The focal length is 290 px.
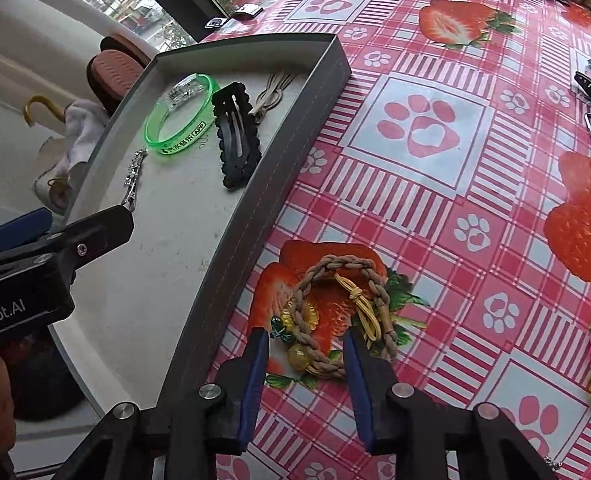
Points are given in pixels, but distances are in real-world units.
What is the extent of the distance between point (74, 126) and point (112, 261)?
0.439 meters

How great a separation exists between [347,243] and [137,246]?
0.528 feet

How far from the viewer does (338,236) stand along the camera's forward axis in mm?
150

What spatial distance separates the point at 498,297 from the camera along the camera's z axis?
0.110 m

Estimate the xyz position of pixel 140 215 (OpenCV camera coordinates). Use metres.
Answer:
(-0.126, -0.022, 0.213)

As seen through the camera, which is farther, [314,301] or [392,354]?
[314,301]

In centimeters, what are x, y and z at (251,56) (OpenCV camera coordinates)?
(-3.5, -14.6, 19.5)

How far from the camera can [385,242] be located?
139 mm

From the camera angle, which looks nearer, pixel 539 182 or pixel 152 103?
pixel 539 182

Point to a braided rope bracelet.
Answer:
(335, 271)

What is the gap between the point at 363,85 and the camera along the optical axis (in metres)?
0.169

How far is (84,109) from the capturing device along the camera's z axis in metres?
0.423

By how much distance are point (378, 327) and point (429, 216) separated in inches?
2.36

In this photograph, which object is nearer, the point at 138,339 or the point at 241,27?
the point at 138,339

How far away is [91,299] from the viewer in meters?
0.223

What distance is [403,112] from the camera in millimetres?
152

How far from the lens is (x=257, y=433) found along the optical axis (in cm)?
14.0

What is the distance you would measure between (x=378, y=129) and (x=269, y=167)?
6.9cm
